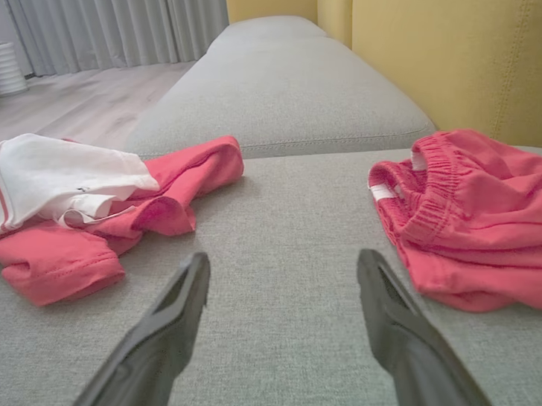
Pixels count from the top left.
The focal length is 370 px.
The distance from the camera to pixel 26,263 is 8.7 inches.
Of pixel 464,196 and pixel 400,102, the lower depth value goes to pixel 464,196.
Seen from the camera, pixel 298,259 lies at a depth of 9.5 inches.
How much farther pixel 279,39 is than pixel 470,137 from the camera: 43.7 inches.
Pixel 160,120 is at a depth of 26.3 inches.
